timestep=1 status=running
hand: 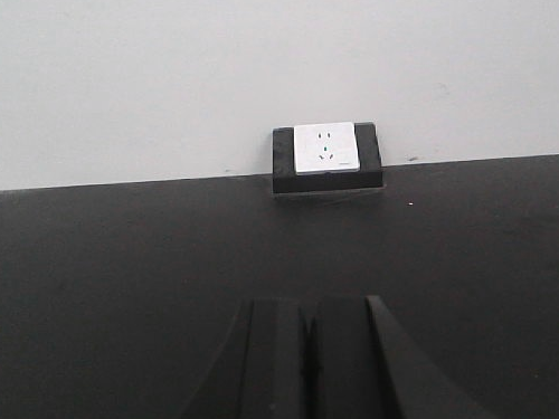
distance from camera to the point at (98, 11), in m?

0.75

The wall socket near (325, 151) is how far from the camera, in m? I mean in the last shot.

0.73

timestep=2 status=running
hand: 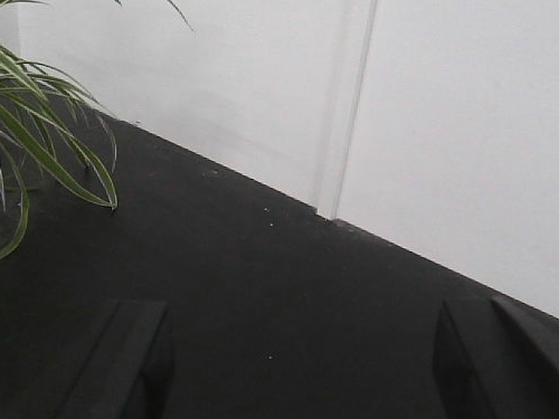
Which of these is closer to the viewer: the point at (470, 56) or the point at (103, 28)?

point at (470, 56)

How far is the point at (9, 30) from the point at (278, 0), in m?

0.63

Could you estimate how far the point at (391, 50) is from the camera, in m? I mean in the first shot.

0.75

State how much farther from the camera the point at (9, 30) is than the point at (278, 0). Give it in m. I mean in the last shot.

0.35

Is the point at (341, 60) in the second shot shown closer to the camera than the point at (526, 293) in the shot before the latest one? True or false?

false

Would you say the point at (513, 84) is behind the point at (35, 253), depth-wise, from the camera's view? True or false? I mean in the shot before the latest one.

true

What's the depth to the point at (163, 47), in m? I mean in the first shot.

0.76

